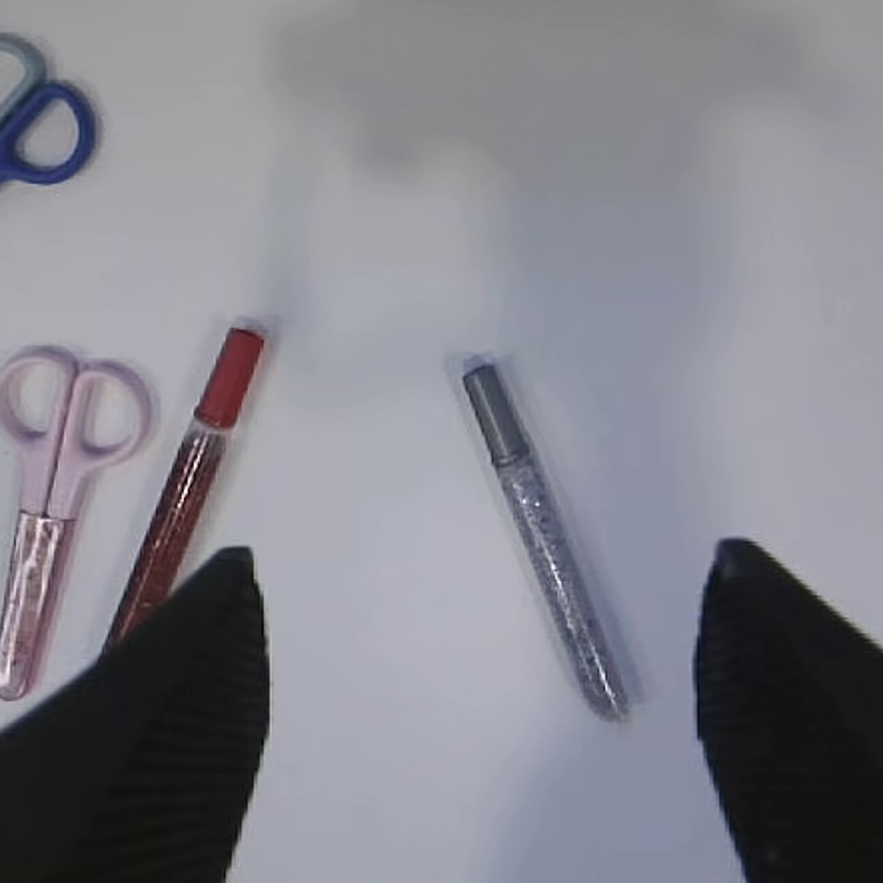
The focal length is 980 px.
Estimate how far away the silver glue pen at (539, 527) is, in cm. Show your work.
Actual span ≈ 12.9 cm
Opposite edges: (478, 367), (614, 719)
Span in pixels = √((614 - 478)² + (719 - 367)²) = 377 px
Depth = focal length × actual span / span in pixels = 980 × 12.9 / 377 = 33.5 cm
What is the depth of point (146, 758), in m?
0.08
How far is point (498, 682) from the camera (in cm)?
34.5
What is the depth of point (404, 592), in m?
0.34
